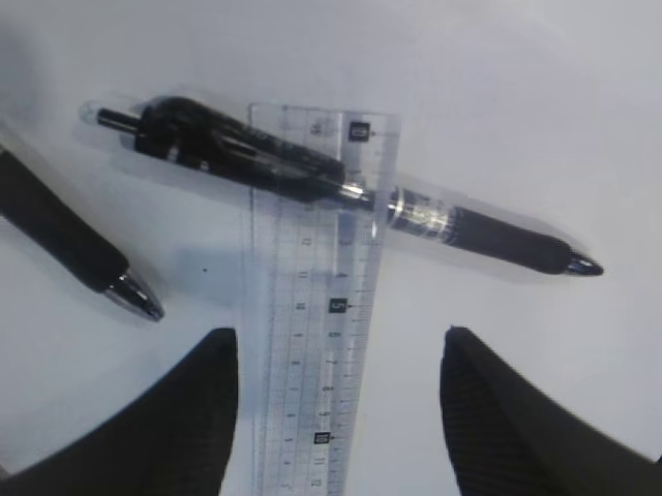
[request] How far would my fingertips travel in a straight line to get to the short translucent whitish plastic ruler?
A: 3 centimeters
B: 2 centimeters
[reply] A: 3 centimeters
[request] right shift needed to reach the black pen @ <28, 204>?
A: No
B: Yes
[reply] A: No
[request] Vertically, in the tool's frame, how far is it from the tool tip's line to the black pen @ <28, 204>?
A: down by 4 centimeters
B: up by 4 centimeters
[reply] B: up by 4 centimeters
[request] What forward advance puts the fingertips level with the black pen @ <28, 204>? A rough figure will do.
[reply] 1 centimeter
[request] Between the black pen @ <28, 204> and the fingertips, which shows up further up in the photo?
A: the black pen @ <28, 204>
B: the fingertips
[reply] A: the black pen @ <28, 204>
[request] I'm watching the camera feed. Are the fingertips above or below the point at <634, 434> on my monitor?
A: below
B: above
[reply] B: above
